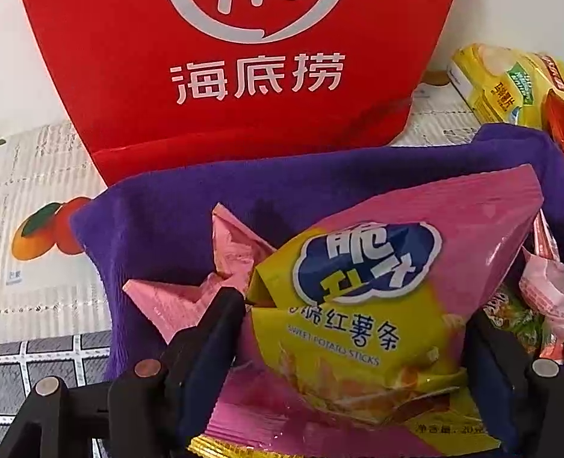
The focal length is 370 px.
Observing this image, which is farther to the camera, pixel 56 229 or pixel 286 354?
pixel 56 229

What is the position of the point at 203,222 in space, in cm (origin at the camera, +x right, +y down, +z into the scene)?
(-4.7, -0.3, 22.0)

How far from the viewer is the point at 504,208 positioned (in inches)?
3.40

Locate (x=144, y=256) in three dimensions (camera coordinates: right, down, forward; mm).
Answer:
(-78, 17, 199)

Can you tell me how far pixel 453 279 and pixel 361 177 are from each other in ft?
0.522

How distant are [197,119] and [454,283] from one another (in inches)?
6.83

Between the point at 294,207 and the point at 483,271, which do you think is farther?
the point at 294,207

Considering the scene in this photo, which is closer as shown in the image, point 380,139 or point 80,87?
point 80,87

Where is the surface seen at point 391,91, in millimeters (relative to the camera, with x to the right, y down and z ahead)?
(68, -88, 218)

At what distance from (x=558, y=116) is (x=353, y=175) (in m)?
0.207

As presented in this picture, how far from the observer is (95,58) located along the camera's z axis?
15.5 cm

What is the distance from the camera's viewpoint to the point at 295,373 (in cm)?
9.6

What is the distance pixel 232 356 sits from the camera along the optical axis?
0.102 metres

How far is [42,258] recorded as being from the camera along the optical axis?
22.8 centimetres

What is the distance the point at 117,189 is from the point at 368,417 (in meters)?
0.186

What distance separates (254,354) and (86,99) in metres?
0.162

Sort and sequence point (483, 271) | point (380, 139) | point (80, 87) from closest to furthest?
1. point (483, 271)
2. point (80, 87)
3. point (380, 139)

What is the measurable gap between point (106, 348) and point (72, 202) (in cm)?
11.9

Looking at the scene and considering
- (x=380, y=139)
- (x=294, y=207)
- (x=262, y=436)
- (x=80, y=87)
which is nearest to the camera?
(x=262, y=436)

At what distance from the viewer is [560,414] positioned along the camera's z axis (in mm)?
51

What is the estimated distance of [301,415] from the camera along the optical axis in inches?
4.17

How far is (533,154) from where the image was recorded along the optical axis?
0.240m

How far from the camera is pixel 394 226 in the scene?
0.093 meters
